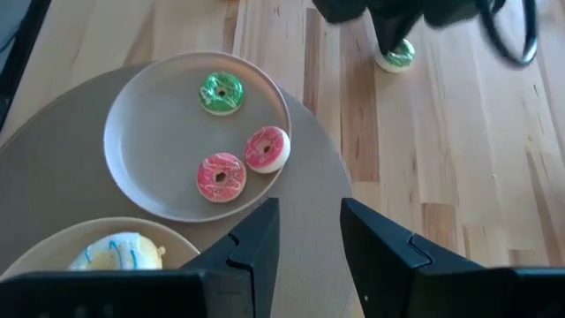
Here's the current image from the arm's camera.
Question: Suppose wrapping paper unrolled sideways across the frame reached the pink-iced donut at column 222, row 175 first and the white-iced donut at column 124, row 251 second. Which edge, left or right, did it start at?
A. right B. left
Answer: A

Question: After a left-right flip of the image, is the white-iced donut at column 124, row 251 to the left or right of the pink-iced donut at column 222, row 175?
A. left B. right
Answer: B

